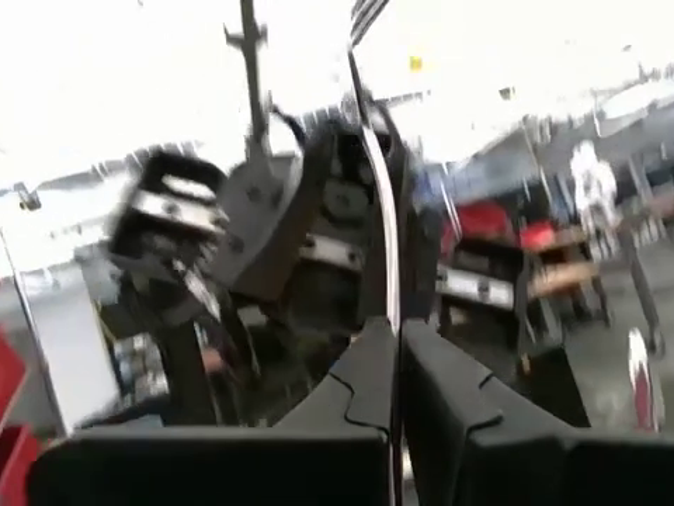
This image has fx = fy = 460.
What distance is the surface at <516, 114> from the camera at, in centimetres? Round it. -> Maybe 428 cm.
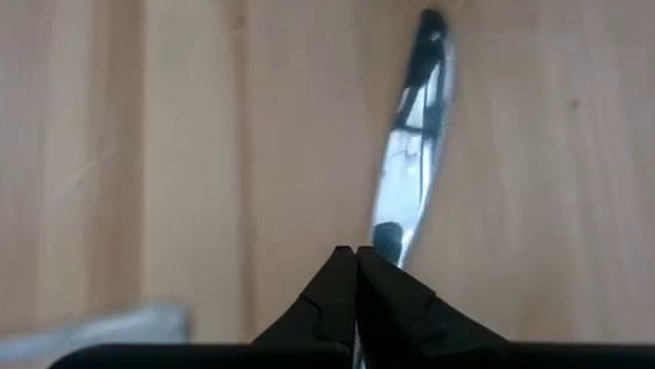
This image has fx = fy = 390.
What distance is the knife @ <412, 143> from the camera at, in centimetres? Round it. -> Maybe 15 cm.
